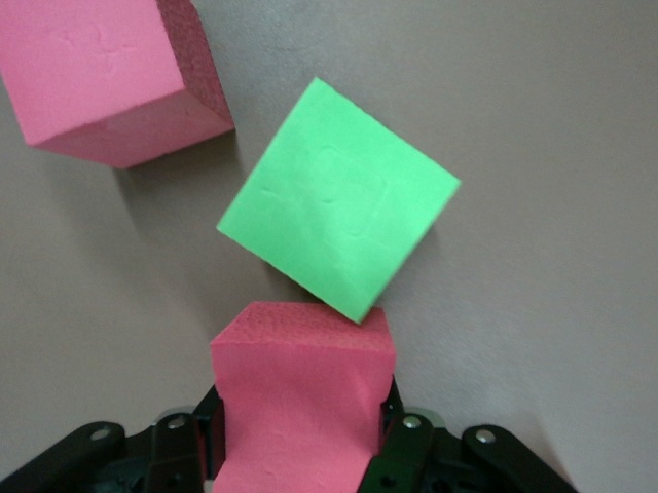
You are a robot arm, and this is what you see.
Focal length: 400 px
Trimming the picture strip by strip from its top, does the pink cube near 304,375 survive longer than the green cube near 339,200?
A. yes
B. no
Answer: A. yes
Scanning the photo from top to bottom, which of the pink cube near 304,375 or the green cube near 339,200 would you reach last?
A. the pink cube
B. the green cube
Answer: A. the pink cube
